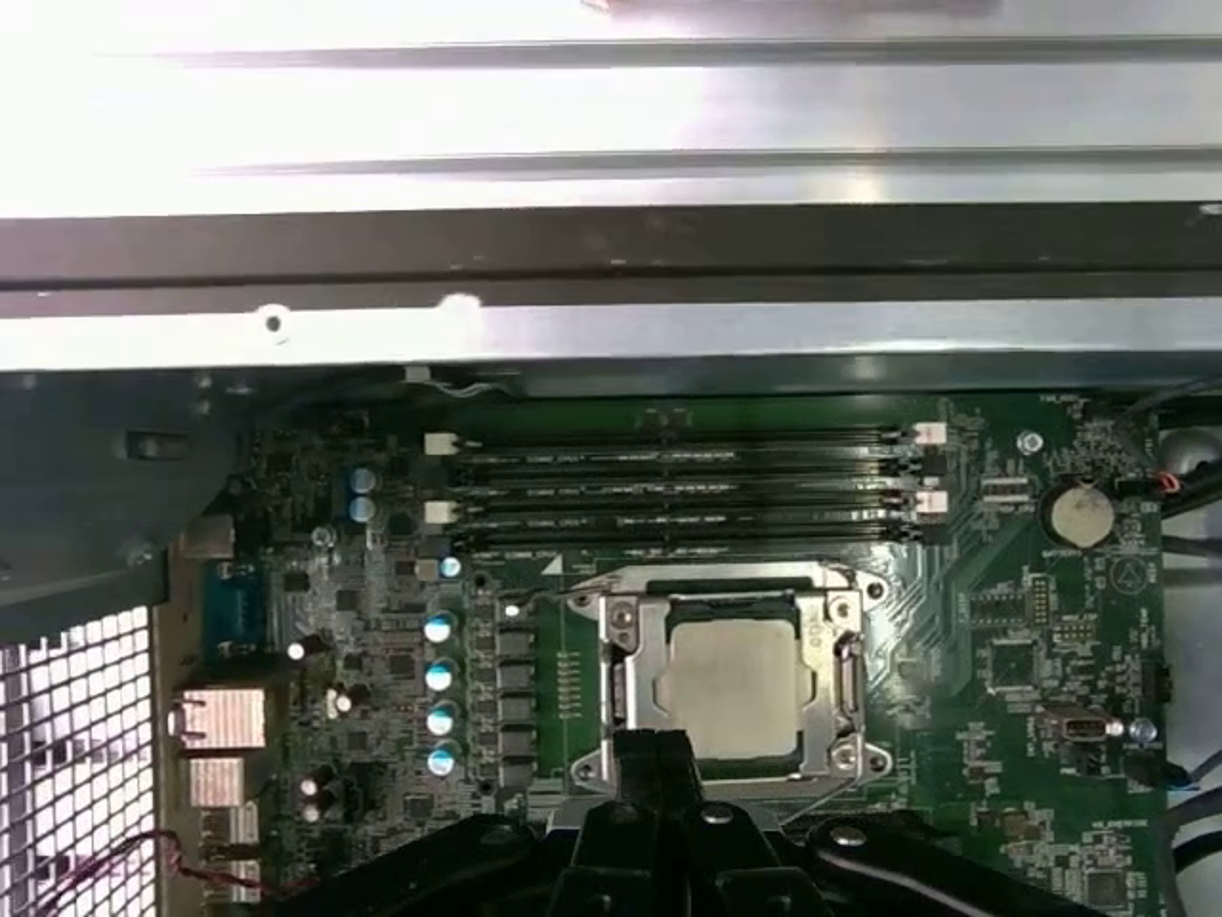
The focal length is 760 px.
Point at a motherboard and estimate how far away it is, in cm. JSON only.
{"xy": [888, 600], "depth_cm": 24.3}
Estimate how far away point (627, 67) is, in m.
0.27
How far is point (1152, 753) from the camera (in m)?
0.24
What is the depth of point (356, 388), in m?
0.20
